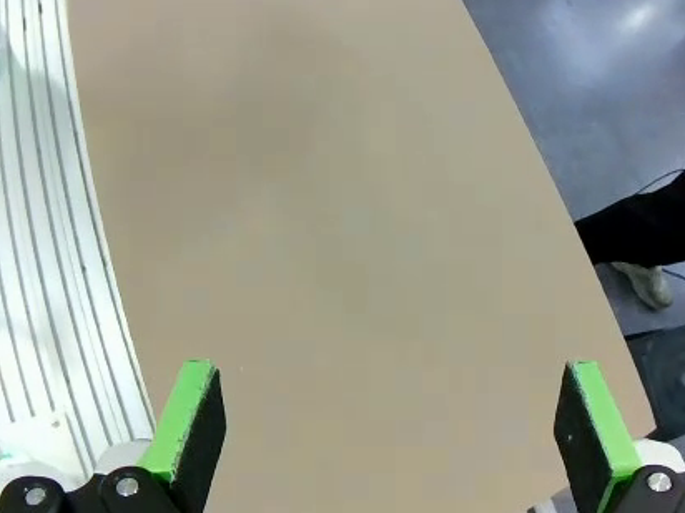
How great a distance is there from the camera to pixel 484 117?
0.828 m

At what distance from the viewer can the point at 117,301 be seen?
76.3cm

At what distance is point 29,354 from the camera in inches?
27.80

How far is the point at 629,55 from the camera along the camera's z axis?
7.541 ft

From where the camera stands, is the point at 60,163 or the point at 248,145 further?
the point at 60,163

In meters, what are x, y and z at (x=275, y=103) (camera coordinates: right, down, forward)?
(-0.087, -0.195, 0.749)

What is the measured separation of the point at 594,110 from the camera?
2123 millimetres

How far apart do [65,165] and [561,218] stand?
2.335 ft

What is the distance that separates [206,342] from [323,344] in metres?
0.129

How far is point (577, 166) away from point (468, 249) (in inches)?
57.37

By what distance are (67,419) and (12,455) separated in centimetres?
9.3

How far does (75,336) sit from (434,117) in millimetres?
567

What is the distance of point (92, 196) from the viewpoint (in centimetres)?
79.6

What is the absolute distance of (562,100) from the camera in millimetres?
2097

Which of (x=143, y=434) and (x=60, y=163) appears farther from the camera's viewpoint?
(x=60, y=163)

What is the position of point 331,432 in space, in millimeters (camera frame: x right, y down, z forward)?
(-13, 192, 635)

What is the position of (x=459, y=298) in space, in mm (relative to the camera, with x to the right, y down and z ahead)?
(143, 52, 724)

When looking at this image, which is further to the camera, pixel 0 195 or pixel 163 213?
pixel 0 195

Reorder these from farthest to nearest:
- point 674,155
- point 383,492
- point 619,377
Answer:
point 674,155 > point 619,377 > point 383,492

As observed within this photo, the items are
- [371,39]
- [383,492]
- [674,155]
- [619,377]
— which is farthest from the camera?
[674,155]

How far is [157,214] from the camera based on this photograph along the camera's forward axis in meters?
0.665

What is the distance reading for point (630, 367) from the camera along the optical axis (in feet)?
2.481

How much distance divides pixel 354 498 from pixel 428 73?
0.575 m
